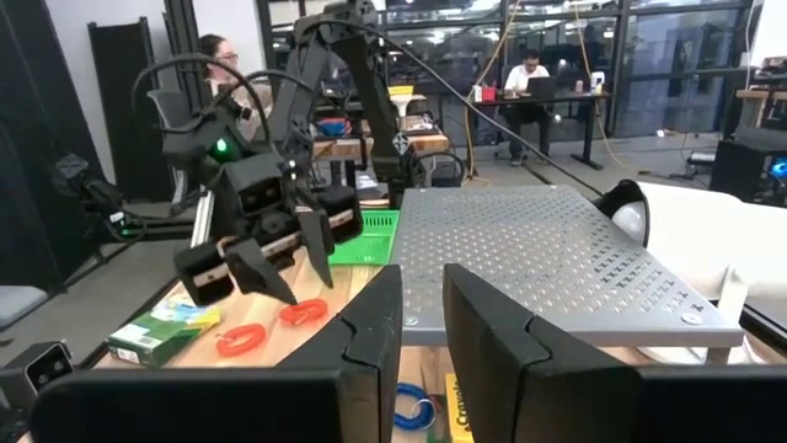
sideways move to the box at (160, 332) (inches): 10.7 to the left
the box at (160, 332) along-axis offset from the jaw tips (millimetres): 275
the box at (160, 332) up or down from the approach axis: down
